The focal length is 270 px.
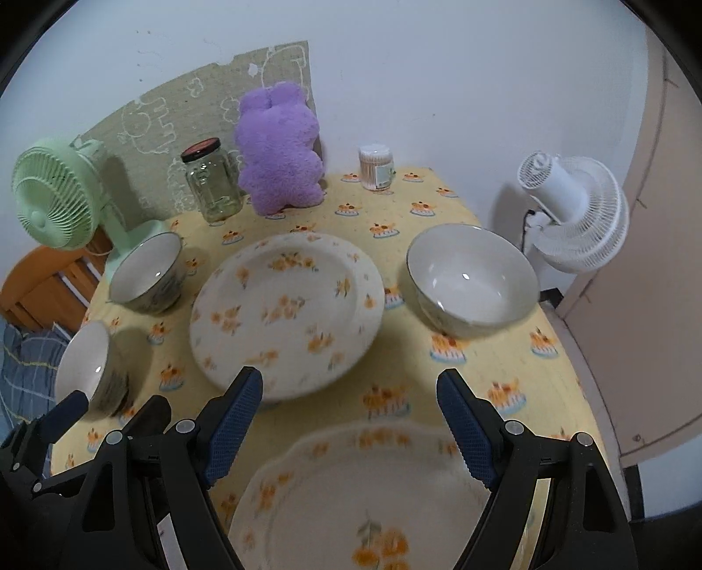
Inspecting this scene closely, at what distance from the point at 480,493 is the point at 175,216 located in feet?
2.19

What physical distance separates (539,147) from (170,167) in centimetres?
84.8

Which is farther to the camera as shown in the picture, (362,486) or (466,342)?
(466,342)

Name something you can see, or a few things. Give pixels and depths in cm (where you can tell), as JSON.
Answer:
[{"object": "bowl", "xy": [472, 280], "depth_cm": 26.2}, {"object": "white fan", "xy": [575, 210]}]

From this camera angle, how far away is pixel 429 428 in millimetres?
173

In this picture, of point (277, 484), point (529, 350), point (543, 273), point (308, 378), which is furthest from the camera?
point (543, 273)

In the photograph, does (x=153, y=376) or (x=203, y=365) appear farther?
(x=153, y=376)

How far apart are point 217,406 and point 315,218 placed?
354 mm

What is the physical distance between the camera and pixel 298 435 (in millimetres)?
208

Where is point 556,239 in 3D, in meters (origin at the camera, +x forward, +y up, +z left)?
(0.452, 0.133, -0.451)

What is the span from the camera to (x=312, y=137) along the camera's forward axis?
1.181 ft

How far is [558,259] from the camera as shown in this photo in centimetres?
44.7

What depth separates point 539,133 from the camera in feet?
1.46

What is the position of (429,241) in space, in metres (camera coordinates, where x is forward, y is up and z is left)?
(0.250, 0.057, -0.078)

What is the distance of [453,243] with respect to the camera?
0.26 metres

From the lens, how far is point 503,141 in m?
0.47

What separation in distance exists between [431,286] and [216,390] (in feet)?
0.79

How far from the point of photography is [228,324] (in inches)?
10.65
